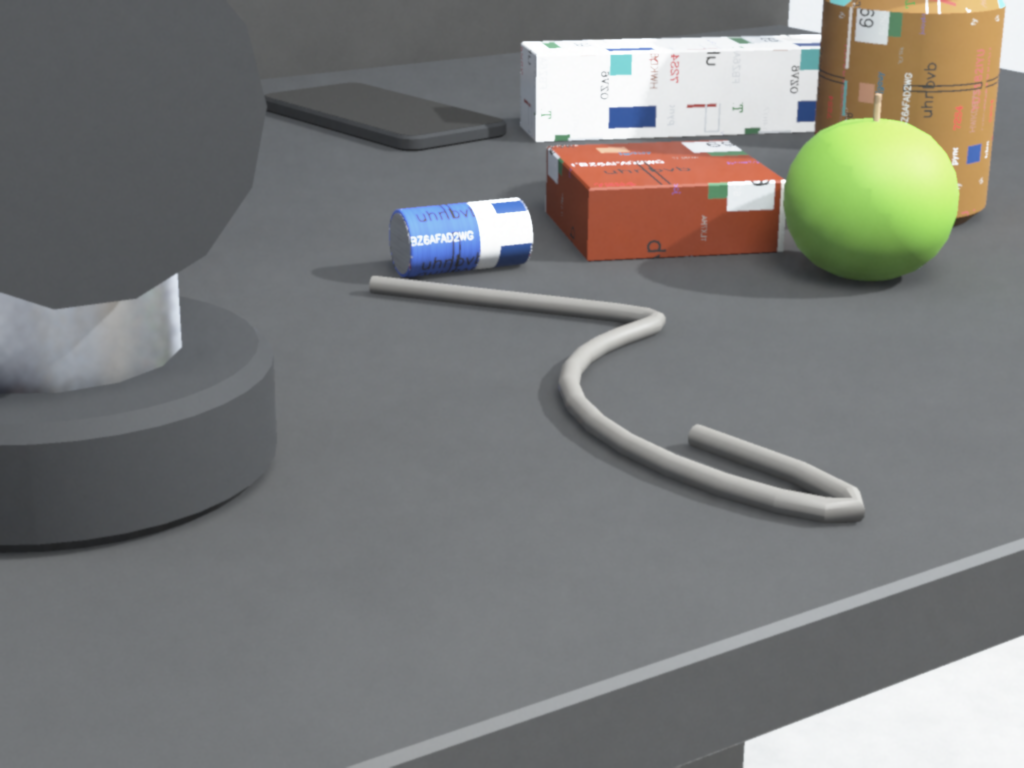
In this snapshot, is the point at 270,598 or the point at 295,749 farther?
the point at 270,598

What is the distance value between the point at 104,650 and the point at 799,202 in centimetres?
35.5

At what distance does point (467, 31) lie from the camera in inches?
45.35

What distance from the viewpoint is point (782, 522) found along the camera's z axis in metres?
0.477

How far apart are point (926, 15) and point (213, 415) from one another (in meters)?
0.387

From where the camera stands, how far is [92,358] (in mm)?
467

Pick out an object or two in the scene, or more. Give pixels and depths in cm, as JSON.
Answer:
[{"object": "phone", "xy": [385, 116], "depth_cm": 93.4}]

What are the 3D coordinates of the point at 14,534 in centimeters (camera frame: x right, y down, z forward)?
(-12.5, 3.8, 44.9)

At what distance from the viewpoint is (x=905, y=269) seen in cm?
67.2

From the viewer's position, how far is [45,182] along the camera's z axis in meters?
0.431

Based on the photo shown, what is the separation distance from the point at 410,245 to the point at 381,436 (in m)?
0.157

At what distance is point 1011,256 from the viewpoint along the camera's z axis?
72.2 cm

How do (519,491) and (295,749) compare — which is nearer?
(295,749)

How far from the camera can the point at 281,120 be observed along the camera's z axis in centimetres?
96.2

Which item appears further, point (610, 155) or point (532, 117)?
point (532, 117)

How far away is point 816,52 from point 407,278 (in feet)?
1.113

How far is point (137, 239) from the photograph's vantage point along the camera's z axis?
0.446m

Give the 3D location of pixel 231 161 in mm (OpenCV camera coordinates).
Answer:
(-71, -56, 452)
